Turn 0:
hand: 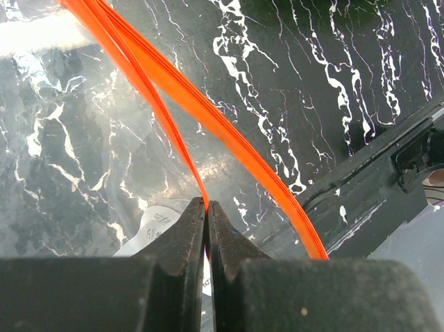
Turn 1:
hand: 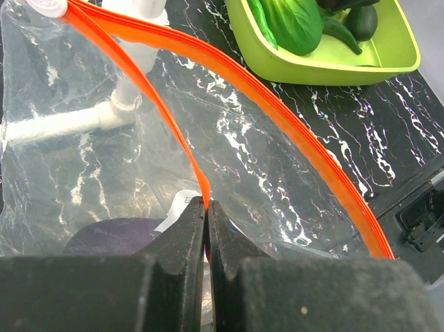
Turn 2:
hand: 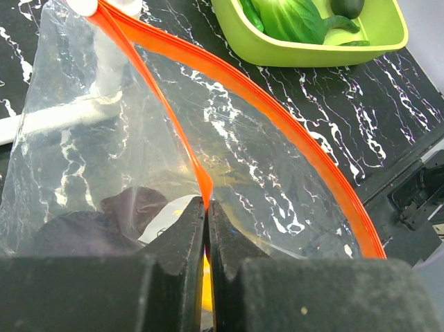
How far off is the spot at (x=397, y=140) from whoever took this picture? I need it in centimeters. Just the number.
56.3
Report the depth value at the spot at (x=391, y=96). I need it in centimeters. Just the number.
59.9
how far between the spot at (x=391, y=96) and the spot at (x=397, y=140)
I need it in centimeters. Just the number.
9.6
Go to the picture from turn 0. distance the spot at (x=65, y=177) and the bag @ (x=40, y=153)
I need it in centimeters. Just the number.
3.0
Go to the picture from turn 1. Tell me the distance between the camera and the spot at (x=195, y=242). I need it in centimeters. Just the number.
9.1
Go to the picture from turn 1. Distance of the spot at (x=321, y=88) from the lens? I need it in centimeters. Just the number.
54.6
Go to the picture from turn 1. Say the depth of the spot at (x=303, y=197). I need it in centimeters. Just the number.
44.0
